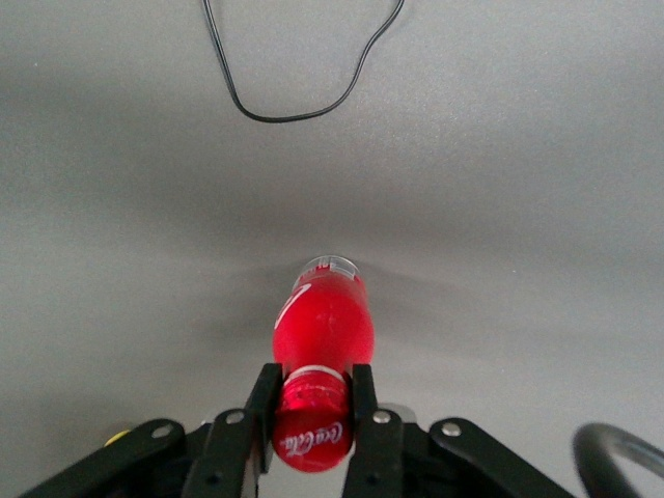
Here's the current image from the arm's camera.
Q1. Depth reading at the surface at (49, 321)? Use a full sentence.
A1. The surface at (49, 321) is at a depth of 299 millimetres.

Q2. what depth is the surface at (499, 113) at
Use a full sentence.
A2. Looking through the camera, the surface at (499, 113) is about 284 millimetres away.

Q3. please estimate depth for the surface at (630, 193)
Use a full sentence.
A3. From where the picture was taken, the surface at (630, 193) is about 294 millimetres away.

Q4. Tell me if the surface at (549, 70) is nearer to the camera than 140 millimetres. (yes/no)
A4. No.

